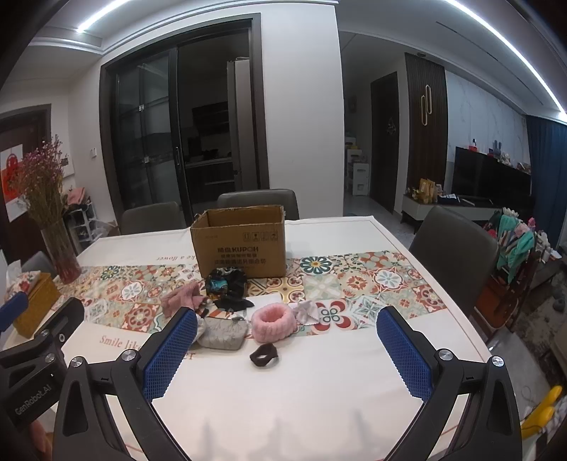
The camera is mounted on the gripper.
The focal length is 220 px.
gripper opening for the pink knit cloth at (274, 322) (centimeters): 8.1
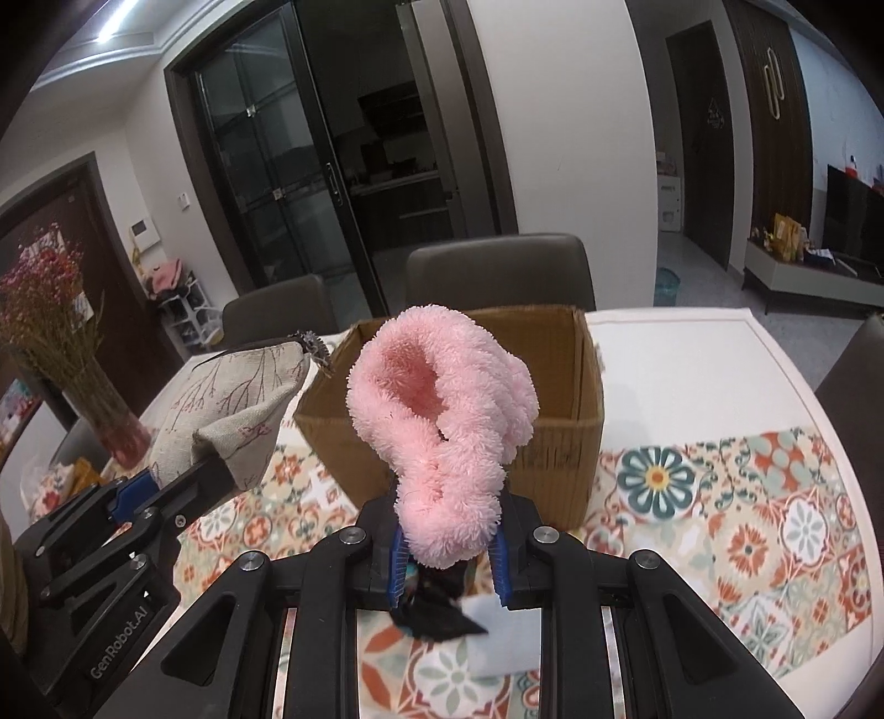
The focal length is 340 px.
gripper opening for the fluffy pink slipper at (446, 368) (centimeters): 4.9
